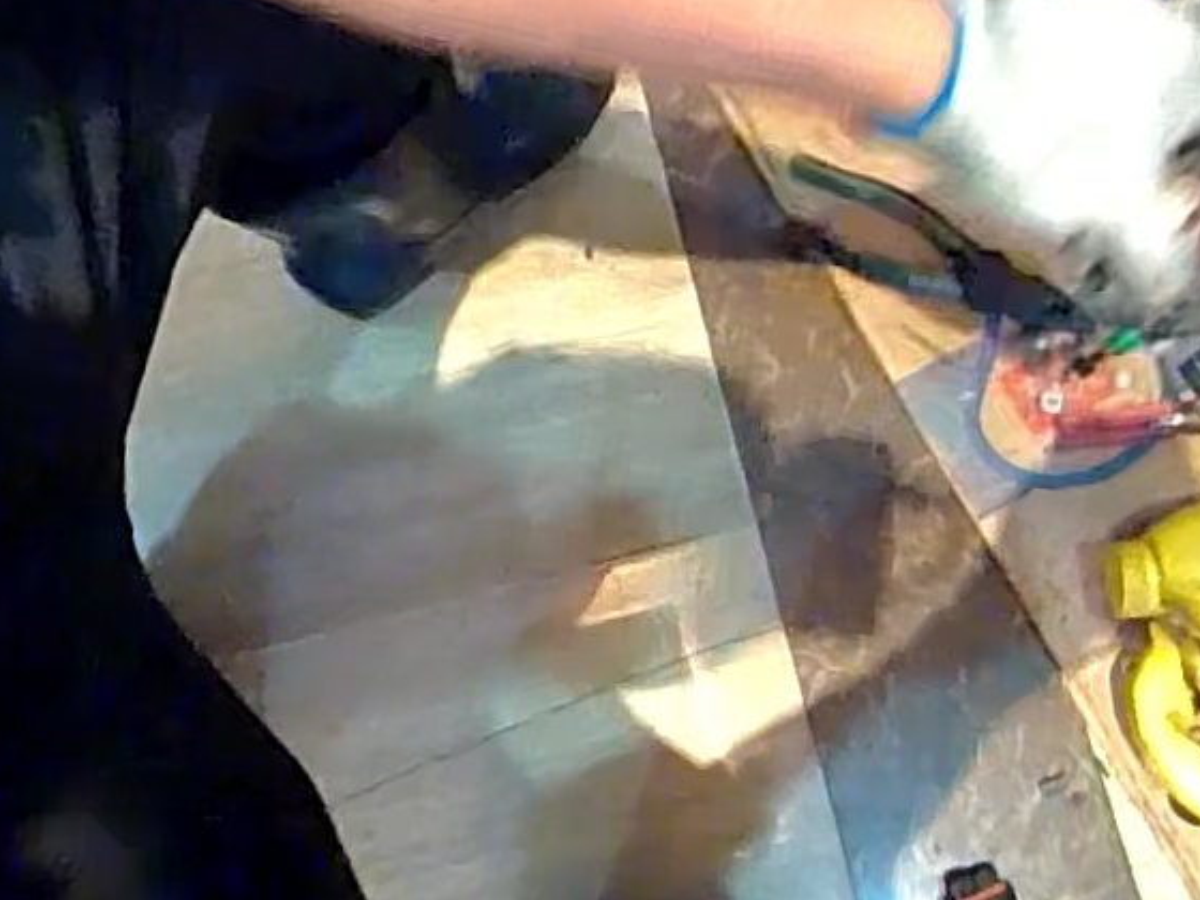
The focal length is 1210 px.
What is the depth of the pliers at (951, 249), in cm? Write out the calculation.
Opposite edges: (788, 176), (1072, 306)
True size across the line of sight ≈ 18.9 cm
Size in pixels = √((1072 - 788)² + (306 - 176)²) = 312 px
Distance from the camera = focal length × true size / size in pixels = 1210 × 18.9 / 312 = 73.3 cm
